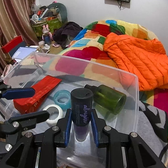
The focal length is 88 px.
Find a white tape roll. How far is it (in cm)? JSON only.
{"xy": [53, 113], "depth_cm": 15.6}
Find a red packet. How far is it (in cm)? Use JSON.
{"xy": [39, 92], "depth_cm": 18.4}
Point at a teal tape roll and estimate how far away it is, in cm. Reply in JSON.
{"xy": [61, 98], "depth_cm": 17.7}
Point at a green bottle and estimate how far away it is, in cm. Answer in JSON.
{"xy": [110, 99], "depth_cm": 14.4}
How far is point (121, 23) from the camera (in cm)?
52.4
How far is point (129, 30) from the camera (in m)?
0.506
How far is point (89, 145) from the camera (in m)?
0.132
